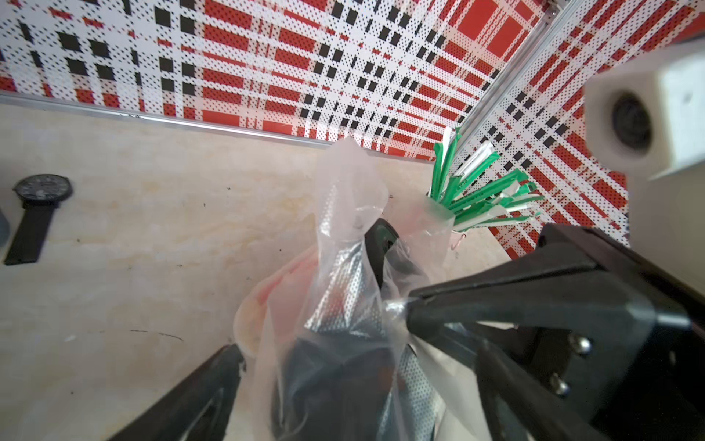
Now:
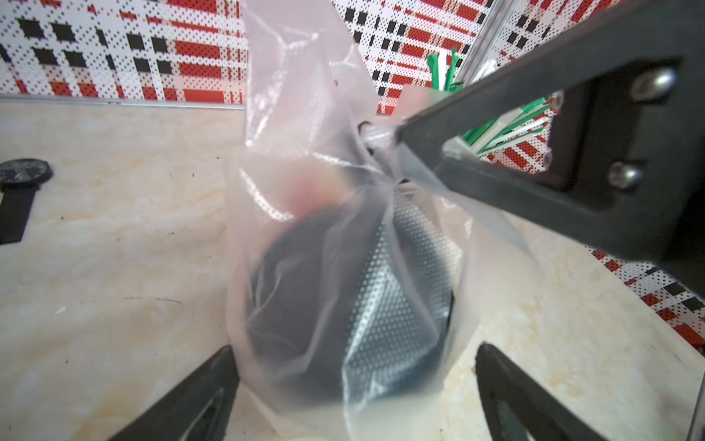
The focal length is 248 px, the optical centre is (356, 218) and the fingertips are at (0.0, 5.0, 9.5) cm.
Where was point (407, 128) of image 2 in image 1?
[416, 307]
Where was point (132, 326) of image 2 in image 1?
[135, 361]
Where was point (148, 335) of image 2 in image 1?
[149, 371]
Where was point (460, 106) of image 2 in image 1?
[456, 308]
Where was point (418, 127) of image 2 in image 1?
[424, 310]
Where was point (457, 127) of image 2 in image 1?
[454, 318]
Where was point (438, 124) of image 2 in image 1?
[440, 313]
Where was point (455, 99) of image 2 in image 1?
[452, 293]
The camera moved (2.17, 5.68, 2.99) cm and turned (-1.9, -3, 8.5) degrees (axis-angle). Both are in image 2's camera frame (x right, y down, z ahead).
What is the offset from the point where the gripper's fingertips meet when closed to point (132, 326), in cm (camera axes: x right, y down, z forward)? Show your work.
In image 1: (135, 361)
Lens distortion: small
Corrected for the turn = (135, 361) rotated by (1.9, 3, -8.5) degrees = (182, 373)
Shift in x = 182 − 132 = 50 px
Pixels from centre = 182 − 356 = -174 px
Depth = (focal length × move right − pixels from centre × move ahead) ÷ shift = (248 × 2.17 − (-174) × 2.99) ÷ 50 = (538.16 − (-520.26)) ÷ 50 = 1058.42 ÷ 50 = 21.2 cm
Right of the camera ≈ -19.2 cm
Down from the camera ≈ 8.7 cm
Offset = (right, down, depth) − fingertips = (-19.2, 8.7, 21.2) − (0.0, 5.0, 9.5) = (-19.2, 3.7, 11.7) cm
Between the fingers? no
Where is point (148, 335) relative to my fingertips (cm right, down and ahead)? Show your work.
In image 1: (149, 371)
Lens distortion: small
Corrected for the turn = (149, 371) rotated by (1.9, 3, -8.5) degrees = (196, 380)
Shift in x = 196 − 148 = 48 px
Pixels from centre = 196 − 356 = -160 px
Depth = (focal length × move right − pixels from centre × move ahead) ÷ shift = (248 × 2.17 − (-160) × 2.99) ÷ 48 = (538.16 − (-478.4)) ÷ 48 = 1016.56 ÷ 48 = 21.2 cm
Right of the camera ≈ -17.9 cm
Down from the camera ≈ 9.5 cm
Offset = (right, down, depth) − fingertips = (-17.9, 9.5, 21.2) − (0.0, 5.0, 9.5) = (-17.9, 4.5, 11.7) cm
Between the fingers? no
